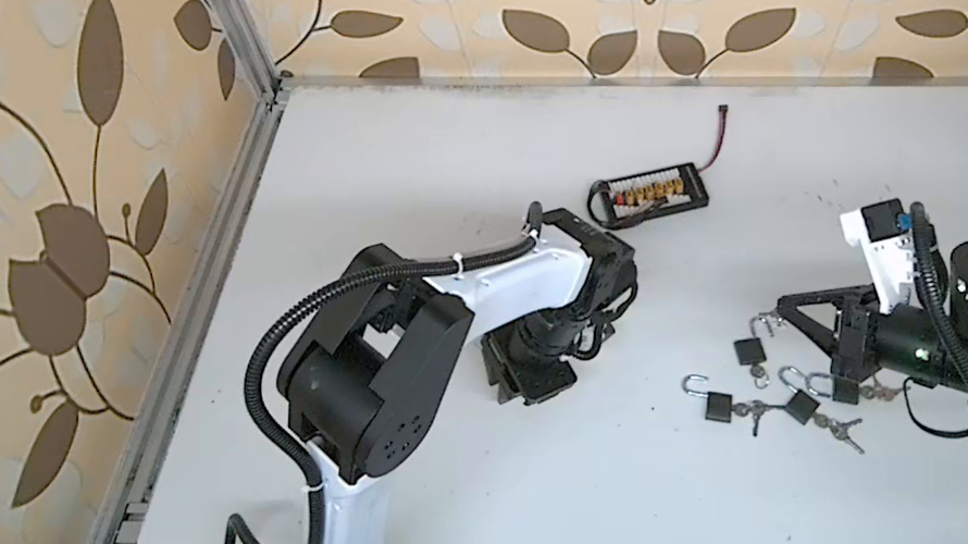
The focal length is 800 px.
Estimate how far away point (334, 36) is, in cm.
121.3
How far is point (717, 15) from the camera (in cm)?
118.3
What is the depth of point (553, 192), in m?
1.095
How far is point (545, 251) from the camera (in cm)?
65.5
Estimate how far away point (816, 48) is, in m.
1.221
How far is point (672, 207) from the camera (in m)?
1.076
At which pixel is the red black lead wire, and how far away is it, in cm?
(723, 110), 118.9 cm
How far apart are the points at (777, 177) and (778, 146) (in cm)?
6.4
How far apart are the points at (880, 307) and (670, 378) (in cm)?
33.9
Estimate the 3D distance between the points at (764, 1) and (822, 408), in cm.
57.4
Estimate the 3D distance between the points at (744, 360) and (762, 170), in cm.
29.7
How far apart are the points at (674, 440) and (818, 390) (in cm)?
17.6
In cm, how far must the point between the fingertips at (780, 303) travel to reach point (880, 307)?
10.4
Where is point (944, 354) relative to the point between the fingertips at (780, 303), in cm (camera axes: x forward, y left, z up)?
-11.0, -10.6, -2.2
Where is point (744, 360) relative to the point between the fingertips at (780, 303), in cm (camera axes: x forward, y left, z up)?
19.0, -0.1, -10.0
